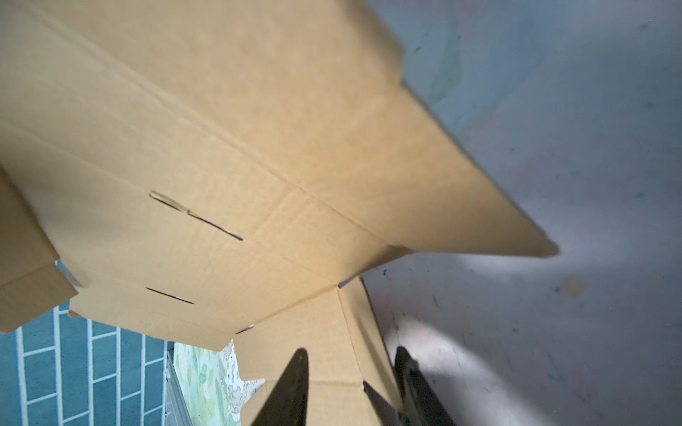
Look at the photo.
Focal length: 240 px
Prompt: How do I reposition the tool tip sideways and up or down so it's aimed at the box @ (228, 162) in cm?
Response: 3.4 to the left, 7.1 up

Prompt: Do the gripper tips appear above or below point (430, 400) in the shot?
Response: above

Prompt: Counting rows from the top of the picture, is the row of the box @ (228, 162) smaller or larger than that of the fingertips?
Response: smaller

